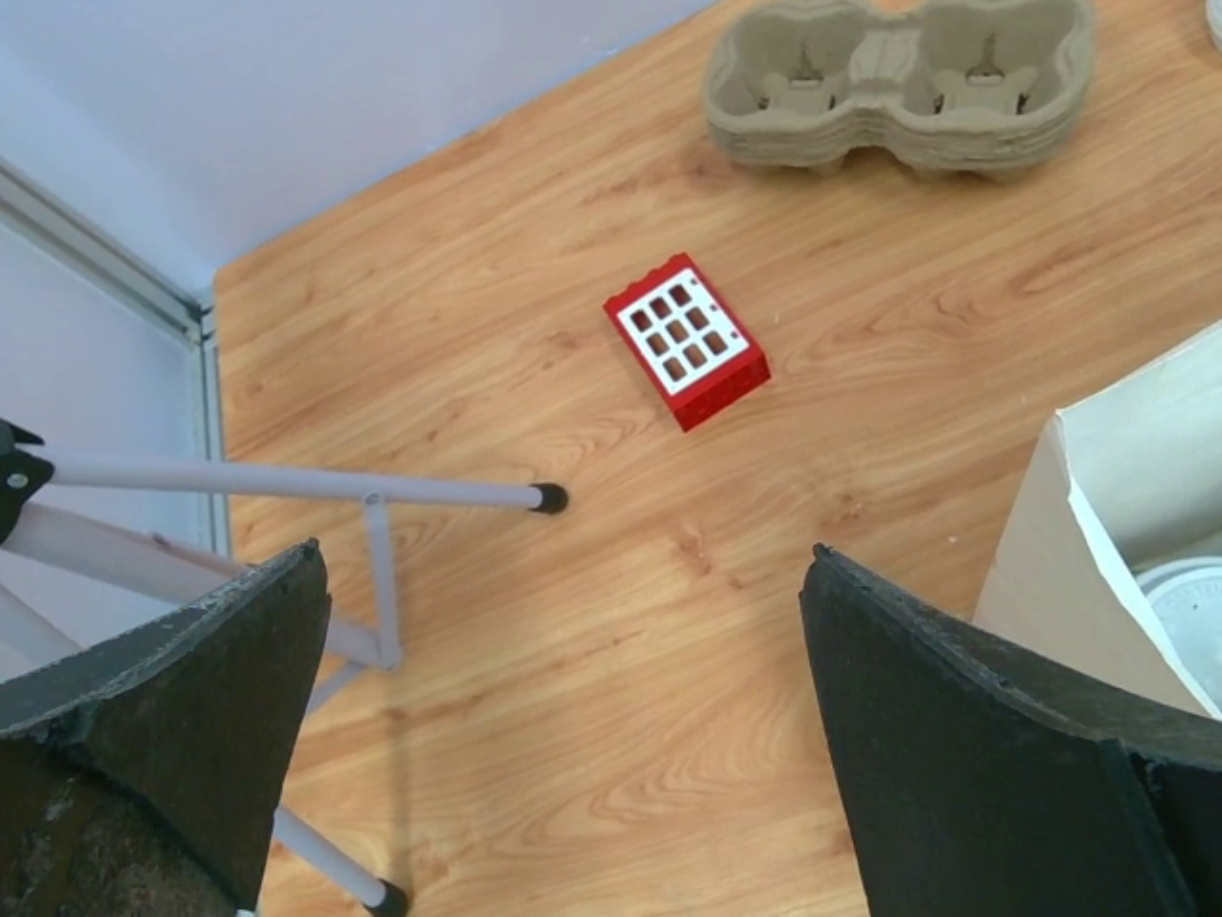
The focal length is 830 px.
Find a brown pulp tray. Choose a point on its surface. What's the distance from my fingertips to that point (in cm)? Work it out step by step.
Where the fingertips would meet: pixel (564, 563), depth ≈ 14.9 cm
Brown pulp tray: pixel (948, 85), depth ≈ 50.1 cm
Ahead = object depth − fingertip depth = 50.1 − 14.9 = 35.2 cm
Right of the fingertips ≈ 23.1 cm
Down from the fingertips ≈ -25.1 cm
Distance = √(ahead² + right² + down²) = √(35.2² + 23.1² + (-25.1)²) = 49.0 cm
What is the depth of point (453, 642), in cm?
51.8
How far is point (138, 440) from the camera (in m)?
0.664
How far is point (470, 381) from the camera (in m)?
0.593
